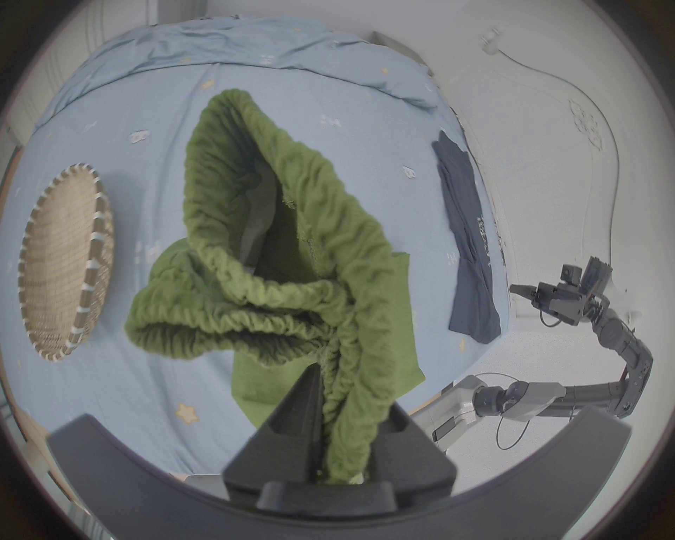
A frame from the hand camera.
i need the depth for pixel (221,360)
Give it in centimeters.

21.4 centimeters

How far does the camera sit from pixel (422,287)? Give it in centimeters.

37.7 centimeters

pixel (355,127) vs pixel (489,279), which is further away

pixel (489,279)

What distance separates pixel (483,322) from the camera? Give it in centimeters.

44.0 centimeters

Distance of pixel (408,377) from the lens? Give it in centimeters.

30.7 centimeters

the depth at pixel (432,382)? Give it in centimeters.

36.4 centimeters

